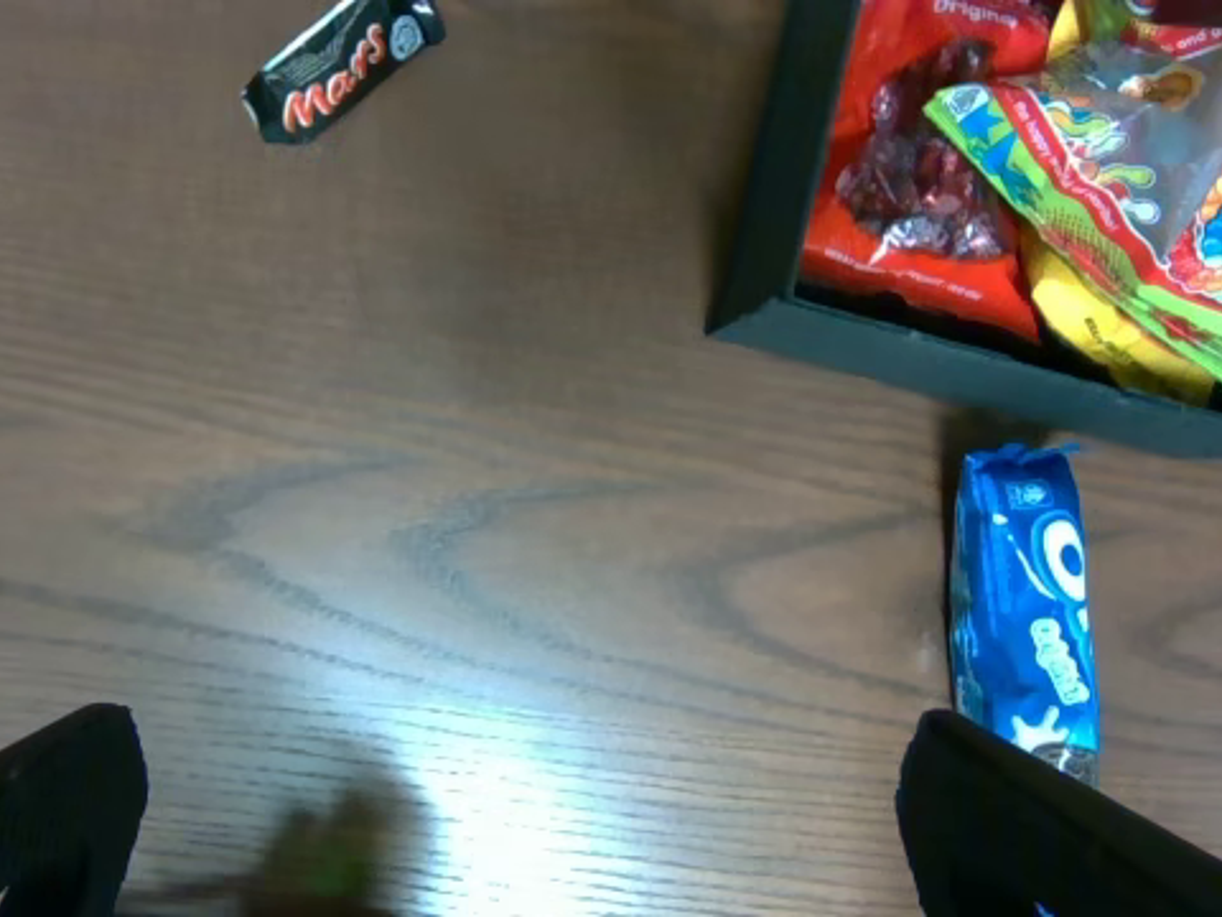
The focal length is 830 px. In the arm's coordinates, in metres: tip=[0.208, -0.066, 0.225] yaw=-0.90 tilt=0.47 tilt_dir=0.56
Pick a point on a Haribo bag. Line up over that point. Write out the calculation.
Haribo bag: pixel (1146, 149)
Going straight down, the gripper lands at: (478, 550)
Offset right in the picture ~ 0.204 m
Offset up in the picture ~ 0.134 m
Picture right, in the arm's axes = (cos(yaw), sin(yaw)) = (cos(-0.90), sin(-0.90)) = (0.622, -0.783)
Picture up, in the arm's axes = (-sin(yaw), cos(yaw)) = (0.783, 0.622)
Move = offset right * picture right + offset up * picture up = 0.204 * (0.622, -0.783) + 0.134 * (0.783, 0.622) = (0.232, -0.076) m
New position = tip + move = (0.208, -0.066) + (0.232, -0.076) = (0.440, -0.142) m
Distance to move = sqrt(0.232**2 + (-0.076)**2) = 0.244 m
Lined up to begin with (within 0.02 m)? 0.244 >= 0.02, so no
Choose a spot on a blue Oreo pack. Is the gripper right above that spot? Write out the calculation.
Blue Oreo pack: pixel (1022, 635)
Going straight down, the gripper lands at: (478, 550)
Offset right in the picture ~ 0.200 m
Offset up in the picture ~ -0.026 m
Picture right, in the arm's axes = (cos(yaw), sin(yaw)) = (cos(-0.90), sin(-0.90)) = (0.622, -0.783)
Picture up, in the arm's axes = (-sin(yaw), cos(yaw)) = (0.783, 0.622)
Move = offset right * picture right + offset up * picture up = 0.200 * (0.622, -0.783) + (-0.026) * (0.783, 0.622) = (0.104, -0.173) m
New position = tip + move = (0.208, -0.066) + (0.104, -0.173) = (0.312, -0.239) m
Distance to move = sqrt(0.104**2 + (-0.173)**2) = 0.202 m
Lined up (within 0.02 m)? 0.202 >= 0.02, so no
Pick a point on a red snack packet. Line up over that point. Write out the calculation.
Red snack packet: pixel (907, 225)
Going straight down, the gripper lands at: (478, 550)
Offset right in the picture ~ 0.152 m
Offset up in the picture ~ 0.122 m
Picture right, in the arm's axes = (cos(yaw), sin(yaw)) = (cos(-0.90), sin(-0.90)) = (0.622, -0.783)
Picture up, in the arm's axes = (-sin(yaw), cos(yaw)) = (0.783, 0.622)
Move = offset right * picture right + offset up * picture up = 0.152 * (0.622, -0.783) + 0.122 * (0.783, 0.622) = (0.190, -0.043) m
New position = tip + move = (0.208, -0.066) + (0.190, -0.043) = (0.398, -0.109) m
Distance to move = sqrt(0.190**2 + (-0.043)**2) = 0.195 m
Lined up to begin with (within 0.02 m)? 0.195 >= 0.02, so no
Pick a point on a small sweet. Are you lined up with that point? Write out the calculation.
Small sweet: pixel (365, 39)
Going straight down, the gripper lands at: (478, 550)
Offset right in the picture ~ -0.045 m
Offset up in the picture ~ 0.191 m
Picture right, in the arm's axes = (cos(yaw), sin(yaw)) = (cos(-0.90), sin(-0.90)) = (0.622, -0.783)
Picture up, in the arm's axes = (-sin(yaw), cos(yaw)) = (0.783, 0.622)
Move = offset right * picture right + offset up * picture up = -0.045 * (0.622, -0.783) + 0.191 * (0.783, 0.622) = (0.122, 0.154) m
New position = tip + move = (0.208, -0.066) + (0.122, 0.154) = (0.330, 0.088) m
Distance to move = sqrt(0.122**2 + 0.154**2) = 0.196 m
Lined up (within 0.02 m)? 0.196 >= 0.02, so no
